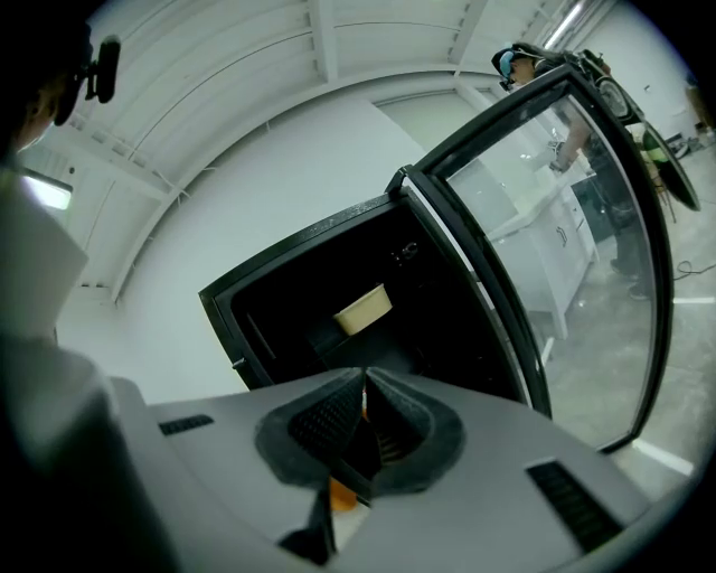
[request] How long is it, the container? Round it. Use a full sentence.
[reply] The estimate for the length of the container is 10 centimeters.
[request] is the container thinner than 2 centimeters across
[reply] nope
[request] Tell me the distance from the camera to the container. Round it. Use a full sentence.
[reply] The camera sees the container at a depth of 29 centimeters.
